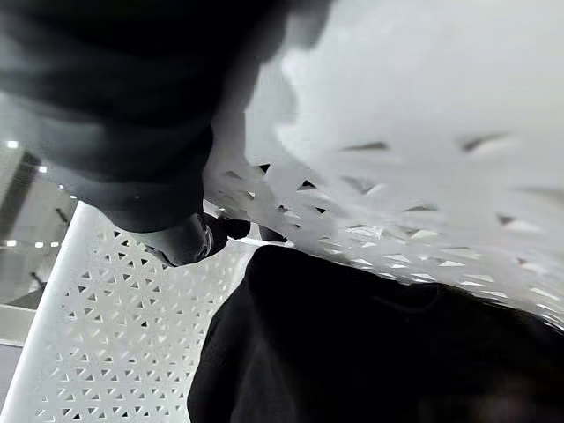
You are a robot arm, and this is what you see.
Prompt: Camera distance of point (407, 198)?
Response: About 0.061m

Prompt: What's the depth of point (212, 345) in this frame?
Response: About 0.134m

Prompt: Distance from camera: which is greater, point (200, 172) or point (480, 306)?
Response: Point (480, 306)

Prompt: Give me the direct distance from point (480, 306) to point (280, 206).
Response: About 0.117m

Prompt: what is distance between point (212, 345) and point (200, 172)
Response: About 0.102m

